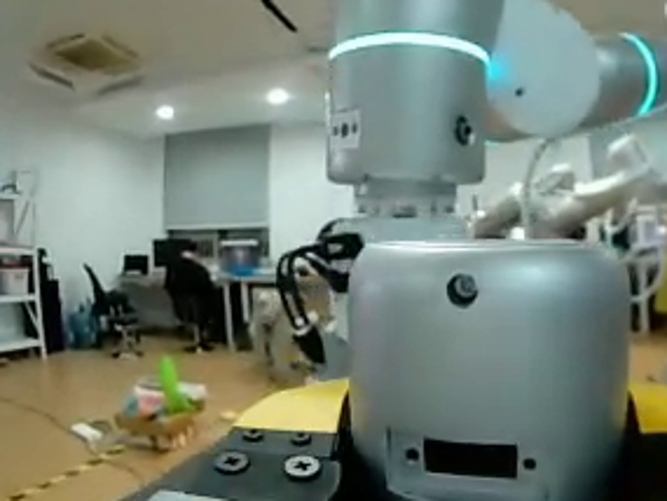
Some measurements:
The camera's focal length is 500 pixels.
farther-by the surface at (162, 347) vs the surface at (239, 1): 1.9 m.
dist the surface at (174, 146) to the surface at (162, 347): 2.2 m.
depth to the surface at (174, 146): 5.5 m.
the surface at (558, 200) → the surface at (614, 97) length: 1.1 m.
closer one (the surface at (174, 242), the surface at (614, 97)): The surface at (614, 97).
